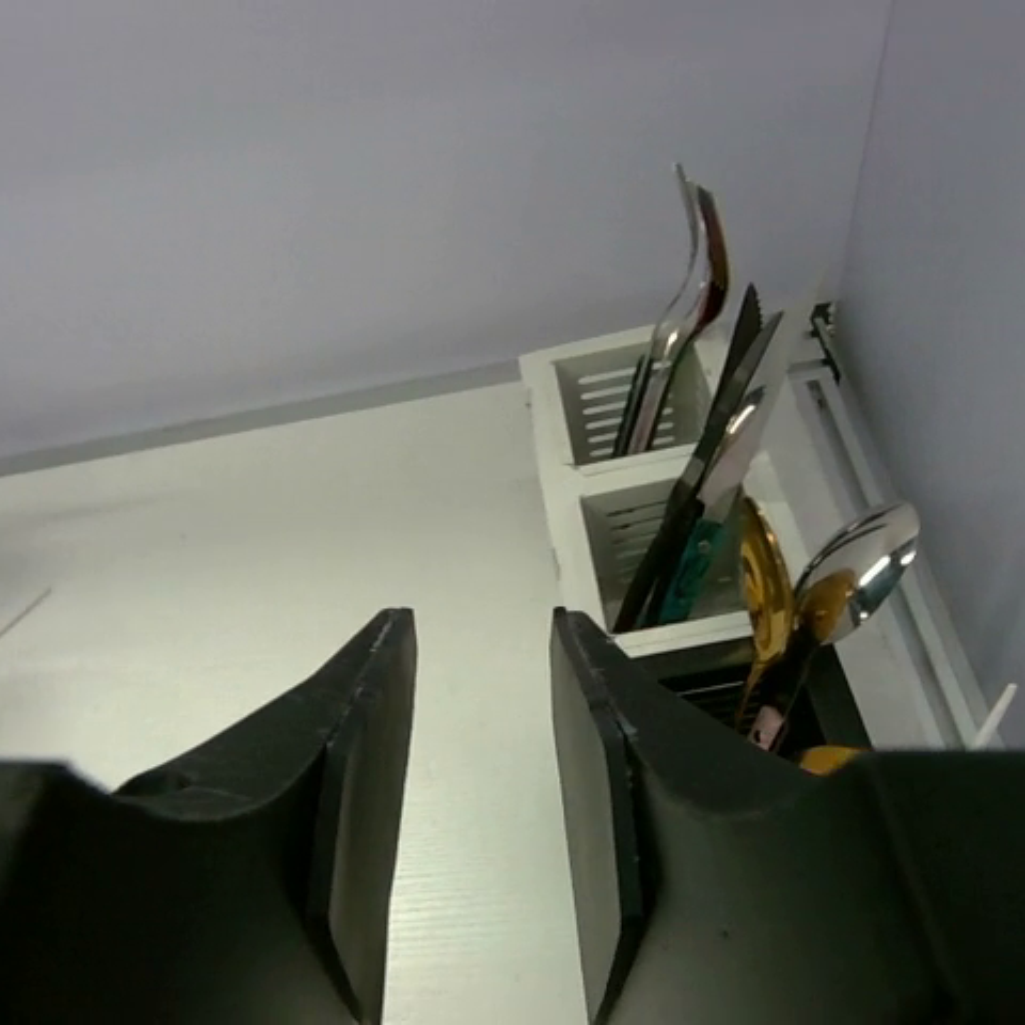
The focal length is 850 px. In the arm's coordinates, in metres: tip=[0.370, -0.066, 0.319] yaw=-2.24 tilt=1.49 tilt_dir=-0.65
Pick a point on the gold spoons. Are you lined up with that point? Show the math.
Gold spoons: pixel (765, 577)
Where the gripper would land if lowered straight down: (609, 943)
Offset right in the picture: about 0.077 m
Offset up in the picture: about 0.096 m
Picture right, in the arm's axes = (cos(yaw), sin(yaw)) = (cos(-2.24), sin(-2.24)) = (-0.620, -0.784)
Picture up, in the arm's axes = (-sin(yaw), cos(yaw)) = (0.784, -0.620)
Move = offset right * picture right + offset up * picture up = 0.077 * (-0.620, -0.784) + 0.096 * (0.784, -0.620) = (0.028, -0.120) m
New position = tip + move = (0.370, -0.066) + (0.028, -0.120) = (0.398, -0.186) m
Distance to move = sqrt(0.028^2 + (-0.120)^2) = 0.123 m
Lined up (within 0.02 m)? 0.123 >= 0.02, so no
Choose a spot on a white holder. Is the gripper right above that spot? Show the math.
White holder: pixel (628, 545)
Where the gripper would land if lowered straight down: (609, 943)
Offset right in the picture: about 0.029 m
Offset up in the picture: about 0.168 m
Picture right, in the arm's axes = (cos(yaw), sin(yaw)) = (cos(-2.24), sin(-2.24)) = (-0.620, -0.784)
Picture up, in the arm's axes = (-sin(yaw), cos(yaw)) = (0.784, -0.620)
Move = offset right * picture right + offset up * picture up = 0.029 * (-0.620, -0.784) + 0.168 * (0.784, -0.620) = (0.114, -0.127) m
New position = tip + move = (0.370, -0.066) + (0.114, -0.127) = (0.484, -0.193) m
Distance to move = sqrt(0.114^2 + (-0.127)^2) = 0.171 m
Lined up (within 0.02 m)? 0.171 >= 0.02, so no
